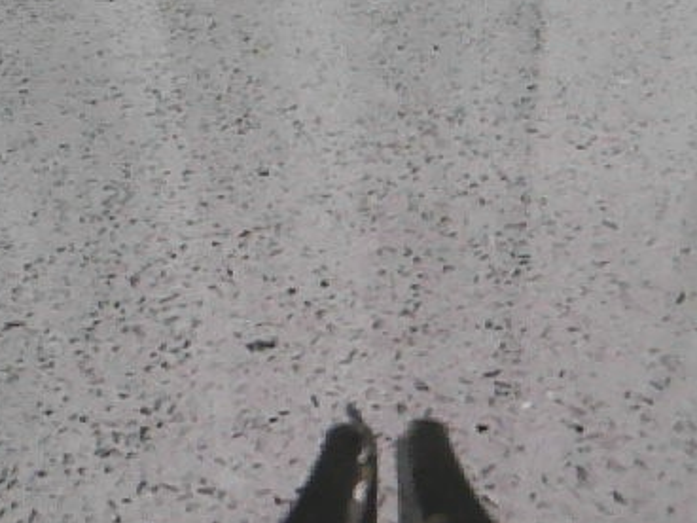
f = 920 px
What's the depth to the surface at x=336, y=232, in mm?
225 mm, roughly.
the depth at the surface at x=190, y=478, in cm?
Depth: 17 cm.
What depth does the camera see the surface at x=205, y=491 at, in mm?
It's 166 mm away.
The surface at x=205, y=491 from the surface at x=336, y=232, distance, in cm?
Somewhere around 8 cm.
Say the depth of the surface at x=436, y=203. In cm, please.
It's 23 cm away.
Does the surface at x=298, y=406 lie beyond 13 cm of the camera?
Yes
